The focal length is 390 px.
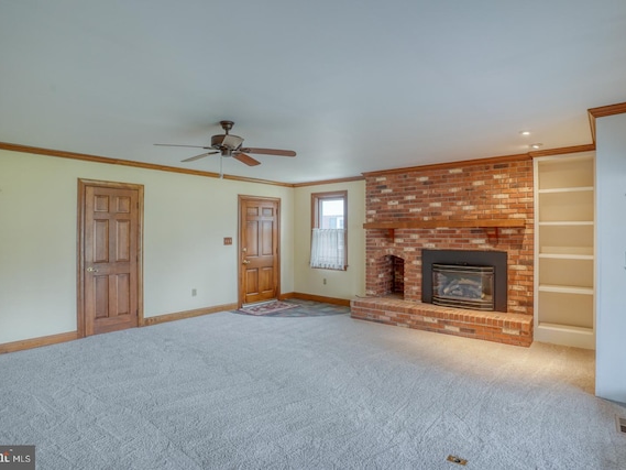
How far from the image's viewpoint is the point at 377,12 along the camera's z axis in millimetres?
1791

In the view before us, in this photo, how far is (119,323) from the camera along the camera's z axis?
5270 millimetres

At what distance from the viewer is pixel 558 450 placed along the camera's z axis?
94.8 inches

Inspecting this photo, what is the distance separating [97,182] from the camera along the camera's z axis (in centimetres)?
505

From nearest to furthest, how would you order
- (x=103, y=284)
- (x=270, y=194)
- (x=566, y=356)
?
1. (x=566, y=356)
2. (x=103, y=284)
3. (x=270, y=194)

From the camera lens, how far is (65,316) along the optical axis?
4.80 meters

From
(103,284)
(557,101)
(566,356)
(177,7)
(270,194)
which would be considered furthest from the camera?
(270,194)

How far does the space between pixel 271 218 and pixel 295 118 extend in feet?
13.6

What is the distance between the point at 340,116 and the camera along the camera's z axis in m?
3.32

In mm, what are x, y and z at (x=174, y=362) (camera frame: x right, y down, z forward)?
(-1421, 1308, 3992)

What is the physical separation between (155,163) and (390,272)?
404 cm

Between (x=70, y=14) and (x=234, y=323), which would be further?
(x=234, y=323)

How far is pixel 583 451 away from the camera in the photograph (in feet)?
7.87

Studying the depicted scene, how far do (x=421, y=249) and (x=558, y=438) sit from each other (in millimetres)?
3396

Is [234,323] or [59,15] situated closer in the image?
[59,15]

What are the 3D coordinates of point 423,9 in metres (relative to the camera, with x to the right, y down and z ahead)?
(0.50, -1.02, 1.76)

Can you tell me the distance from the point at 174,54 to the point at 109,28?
353 mm

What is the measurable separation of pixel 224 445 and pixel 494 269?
13.3 feet

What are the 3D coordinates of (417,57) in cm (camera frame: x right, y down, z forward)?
(60, -102, 224)

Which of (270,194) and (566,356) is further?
(270,194)

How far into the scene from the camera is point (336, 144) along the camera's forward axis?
4360 mm

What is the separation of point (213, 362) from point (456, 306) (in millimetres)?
3324

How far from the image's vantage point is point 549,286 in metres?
4.77
